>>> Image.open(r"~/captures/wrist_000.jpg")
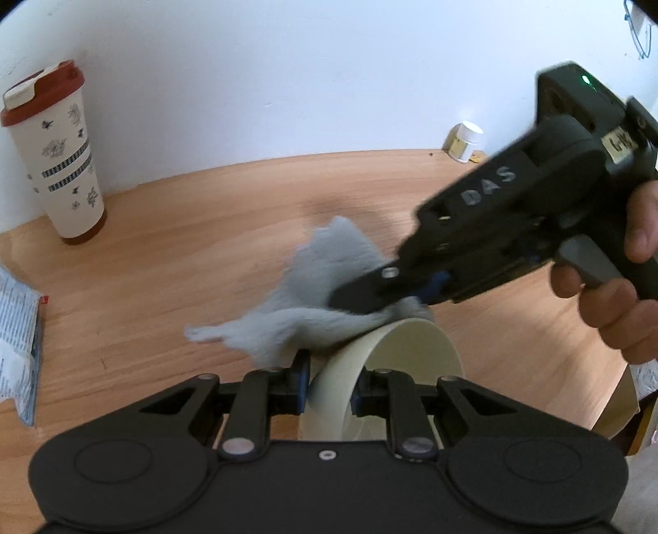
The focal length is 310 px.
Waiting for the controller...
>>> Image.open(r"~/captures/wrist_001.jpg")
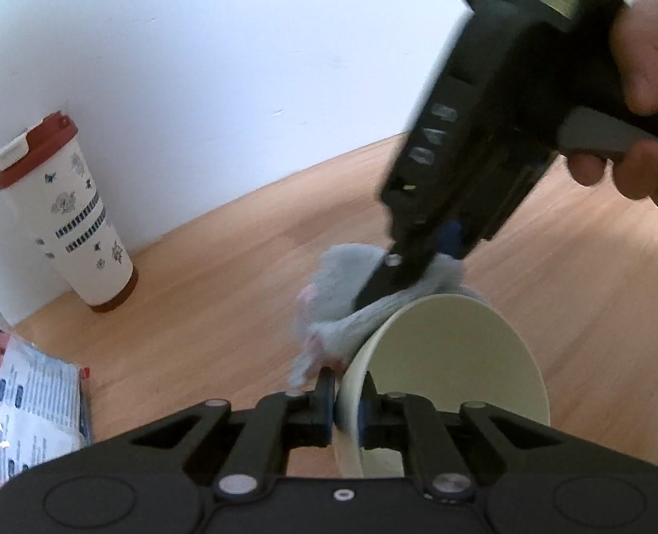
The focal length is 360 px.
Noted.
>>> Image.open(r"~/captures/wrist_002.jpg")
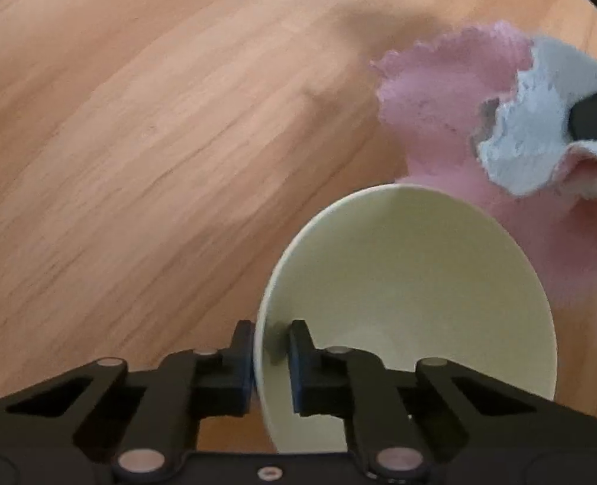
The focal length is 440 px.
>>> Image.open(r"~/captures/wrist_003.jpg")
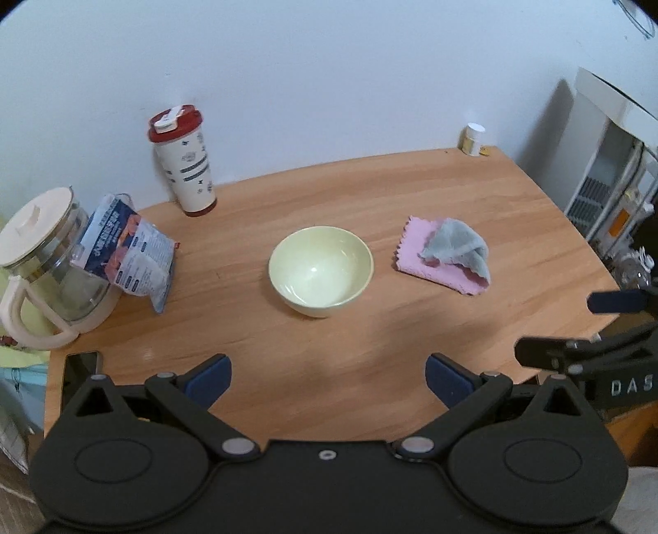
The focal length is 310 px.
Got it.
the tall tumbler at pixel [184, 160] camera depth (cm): 39.9
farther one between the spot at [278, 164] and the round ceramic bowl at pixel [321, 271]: spot at [278, 164]
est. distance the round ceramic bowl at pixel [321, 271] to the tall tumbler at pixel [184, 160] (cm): 26.5
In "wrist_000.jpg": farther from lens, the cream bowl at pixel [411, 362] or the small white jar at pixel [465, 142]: small white jar
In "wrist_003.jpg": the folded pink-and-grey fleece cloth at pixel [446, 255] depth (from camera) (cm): 40.6
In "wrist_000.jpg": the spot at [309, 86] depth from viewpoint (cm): 30.7
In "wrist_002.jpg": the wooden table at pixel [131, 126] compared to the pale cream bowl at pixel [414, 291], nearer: pale cream bowl
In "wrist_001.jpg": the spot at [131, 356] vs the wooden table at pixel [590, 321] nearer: wooden table at pixel [590, 321]
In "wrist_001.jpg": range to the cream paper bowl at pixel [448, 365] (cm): 15.6
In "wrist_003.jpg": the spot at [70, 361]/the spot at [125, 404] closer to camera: spot at [125, 404]
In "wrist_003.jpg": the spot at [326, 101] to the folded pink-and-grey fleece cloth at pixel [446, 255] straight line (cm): 32.5
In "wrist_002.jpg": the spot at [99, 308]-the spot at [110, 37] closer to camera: spot at [99, 308]
